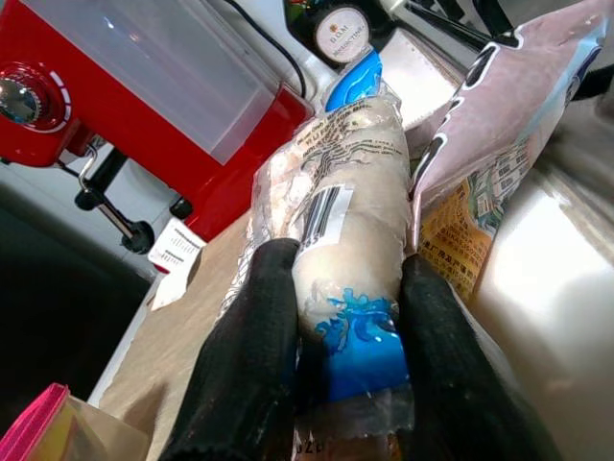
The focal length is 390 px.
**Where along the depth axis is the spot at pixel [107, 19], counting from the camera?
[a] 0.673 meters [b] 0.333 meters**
[b] 0.333 meters

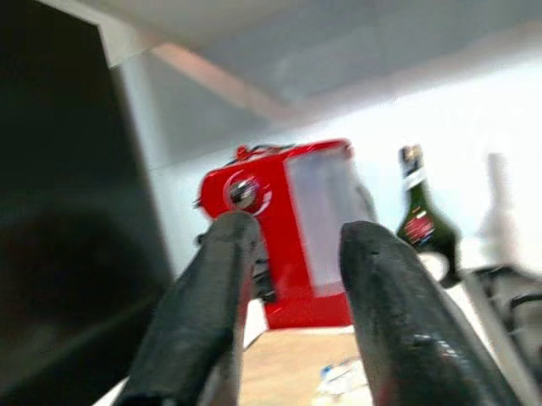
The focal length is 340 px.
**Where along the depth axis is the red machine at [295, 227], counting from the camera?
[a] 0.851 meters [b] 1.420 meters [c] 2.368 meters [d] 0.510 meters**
[d] 0.510 meters

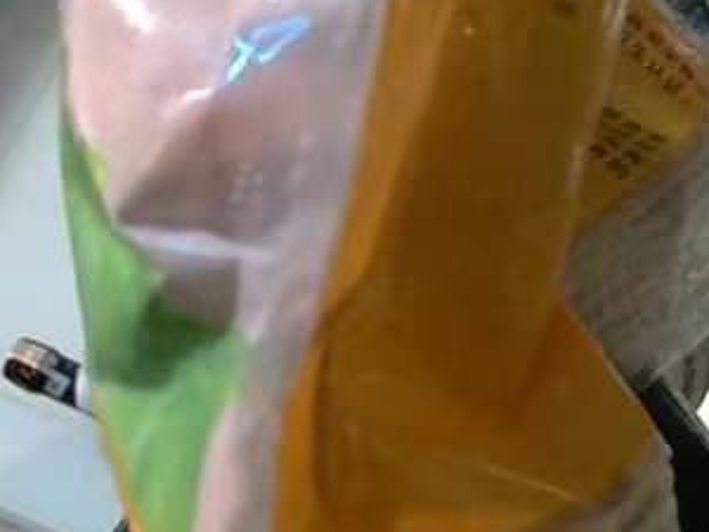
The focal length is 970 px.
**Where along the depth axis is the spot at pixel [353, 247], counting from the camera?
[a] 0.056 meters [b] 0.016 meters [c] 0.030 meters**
[a] 0.056 meters

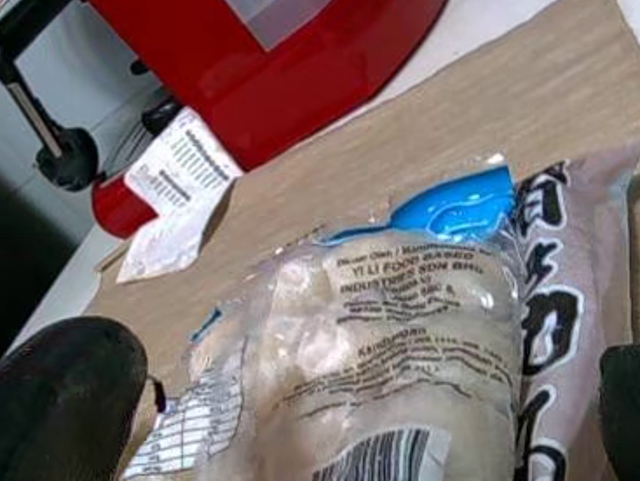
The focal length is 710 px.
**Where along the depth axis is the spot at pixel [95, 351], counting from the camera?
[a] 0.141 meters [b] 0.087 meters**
[b] 0.087 meters

